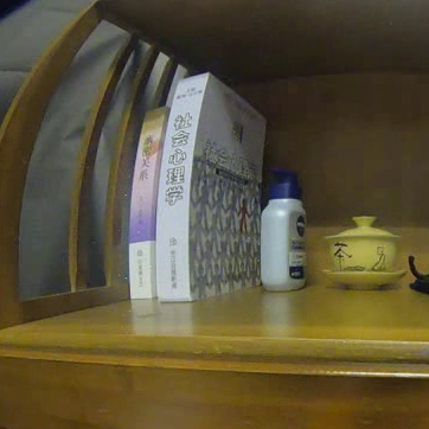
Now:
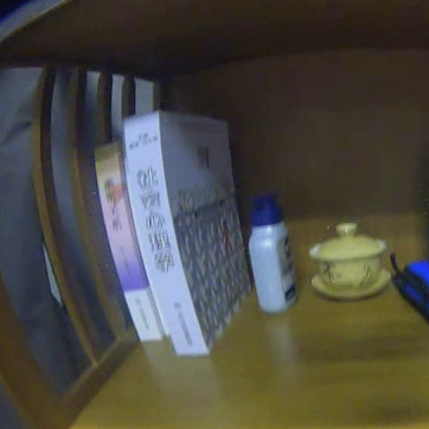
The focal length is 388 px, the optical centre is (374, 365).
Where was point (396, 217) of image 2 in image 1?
[419, 229]
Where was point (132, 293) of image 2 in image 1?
[136, 244]
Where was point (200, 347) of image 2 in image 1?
[184, 292]
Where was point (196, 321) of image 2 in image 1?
[187, 262]
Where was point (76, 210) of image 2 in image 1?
[114, 152]
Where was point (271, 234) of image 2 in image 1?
[287, 205]
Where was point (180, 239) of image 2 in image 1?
[195, 180]
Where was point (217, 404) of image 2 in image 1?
[168, 318]
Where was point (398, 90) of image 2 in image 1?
[427, 112]
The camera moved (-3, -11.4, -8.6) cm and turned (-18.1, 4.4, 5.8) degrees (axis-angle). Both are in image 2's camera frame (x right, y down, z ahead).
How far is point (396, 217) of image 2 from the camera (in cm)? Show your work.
Match in image 1: (419, 229)
Lens distortion: too large to triangulate
Depth by eye ≈ 46.7 cm
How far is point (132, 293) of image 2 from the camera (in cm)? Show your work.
Match in image 1: (136, 244)
Lens distortion: too large to triangulate
Depth by eye ≈ 32.4 cm
